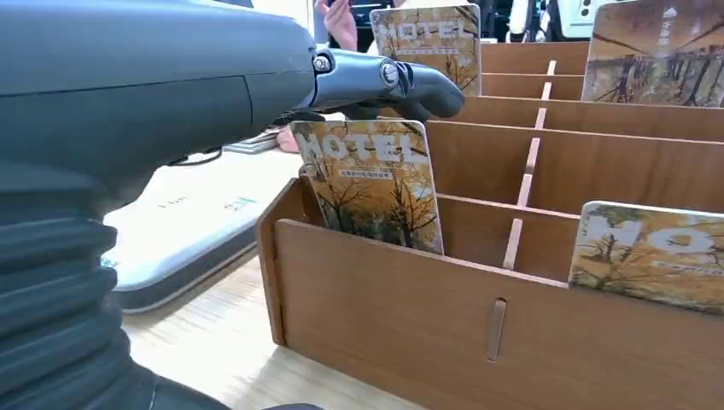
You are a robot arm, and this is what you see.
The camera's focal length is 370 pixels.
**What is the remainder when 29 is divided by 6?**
The remainder is 5.

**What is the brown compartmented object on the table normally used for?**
It is normally used for holding and sorting small items in separate compartments.

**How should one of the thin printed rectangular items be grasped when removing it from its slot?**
Pinch its top edge gently and lift upward.

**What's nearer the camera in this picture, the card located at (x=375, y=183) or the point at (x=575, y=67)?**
card located at (x=375, y=183)

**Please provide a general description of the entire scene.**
A dark robotic hand reaches in from the left towards a brown wooden organizer standing on a light wood-grain table. Several cards with autumn tree scenes stand in its compartments, and a pale, flat box-like object lies behind the hand. Part of a person is visible in the background.

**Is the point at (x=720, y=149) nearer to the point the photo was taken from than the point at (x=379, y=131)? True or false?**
false

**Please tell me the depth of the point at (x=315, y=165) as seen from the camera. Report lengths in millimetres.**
147

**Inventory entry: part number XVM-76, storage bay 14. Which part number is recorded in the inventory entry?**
XVM-76

